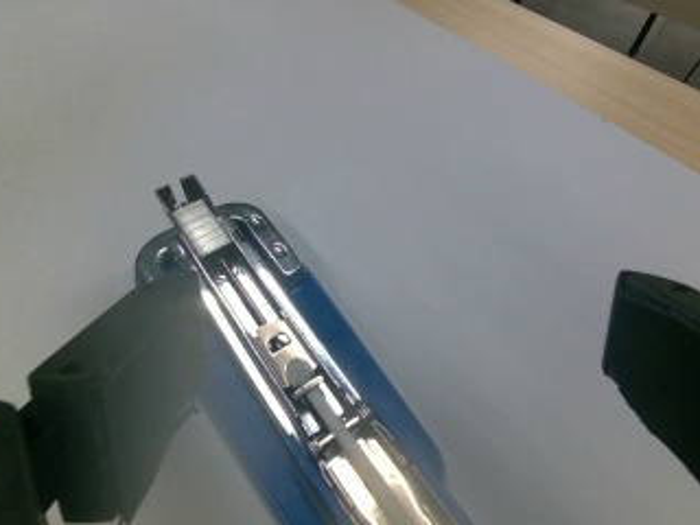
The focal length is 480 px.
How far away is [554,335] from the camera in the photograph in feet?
0.570

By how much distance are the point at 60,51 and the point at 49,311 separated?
197 mm

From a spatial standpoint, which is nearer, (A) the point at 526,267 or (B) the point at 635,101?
(A) the point at 526,267

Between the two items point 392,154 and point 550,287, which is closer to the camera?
point 550,287

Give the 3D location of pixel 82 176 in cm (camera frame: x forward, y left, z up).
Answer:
(23.0, 12.9, 4.2)

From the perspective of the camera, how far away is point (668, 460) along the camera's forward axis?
147 mm

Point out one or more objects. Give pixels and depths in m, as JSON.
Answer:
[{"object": "stapler", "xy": [270, 329], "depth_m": 0.143}]

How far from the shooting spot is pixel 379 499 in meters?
0.114

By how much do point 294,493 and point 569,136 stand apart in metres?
0.209

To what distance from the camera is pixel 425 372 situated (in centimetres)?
16.7

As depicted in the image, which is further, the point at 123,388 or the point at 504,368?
the point at 504,368

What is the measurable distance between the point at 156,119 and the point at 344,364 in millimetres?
179

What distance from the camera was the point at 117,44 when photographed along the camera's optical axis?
300mm

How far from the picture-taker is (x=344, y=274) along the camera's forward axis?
0.633 ft

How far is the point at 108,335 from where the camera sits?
2.73 inches

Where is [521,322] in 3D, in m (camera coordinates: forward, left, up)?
(0.177, -0.065, -0.023)

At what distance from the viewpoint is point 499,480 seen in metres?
0.146

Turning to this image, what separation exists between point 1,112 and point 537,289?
29.0 centimetres
